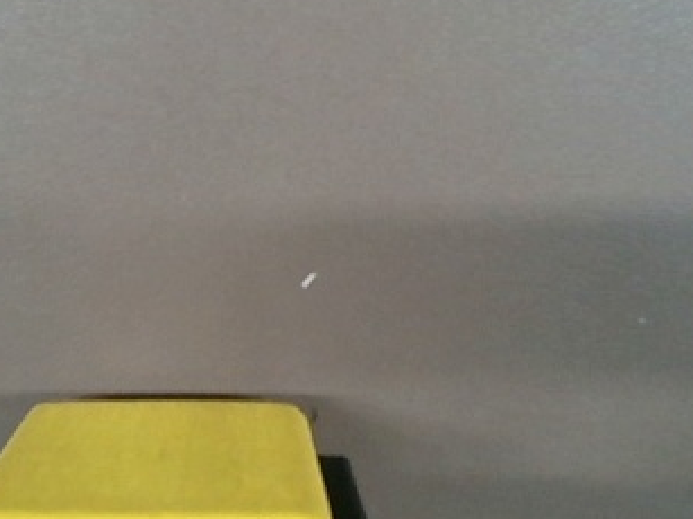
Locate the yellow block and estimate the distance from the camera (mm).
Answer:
(141,511), 113 mm

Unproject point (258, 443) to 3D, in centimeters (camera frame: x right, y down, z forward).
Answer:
(-1.4, 2.9, 13.9)

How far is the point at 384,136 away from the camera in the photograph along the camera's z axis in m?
0.164

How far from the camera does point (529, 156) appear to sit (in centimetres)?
16.7

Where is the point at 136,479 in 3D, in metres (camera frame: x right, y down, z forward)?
(-0.029, 0.031, 0.122)

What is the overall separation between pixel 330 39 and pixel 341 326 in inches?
2.13

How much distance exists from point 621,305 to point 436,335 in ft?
0.115

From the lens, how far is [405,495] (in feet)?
0.579

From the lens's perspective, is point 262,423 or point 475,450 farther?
point 475,450

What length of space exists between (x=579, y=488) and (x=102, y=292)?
9.9cm

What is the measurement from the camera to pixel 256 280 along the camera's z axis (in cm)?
16.6

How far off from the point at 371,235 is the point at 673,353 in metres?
0.062

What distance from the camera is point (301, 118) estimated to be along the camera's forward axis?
16.2 centimetres

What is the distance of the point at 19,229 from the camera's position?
0.160 metres

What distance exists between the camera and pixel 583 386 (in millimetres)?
176

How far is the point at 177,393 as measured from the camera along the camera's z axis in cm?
17.1

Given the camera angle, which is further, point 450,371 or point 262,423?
point 450,371
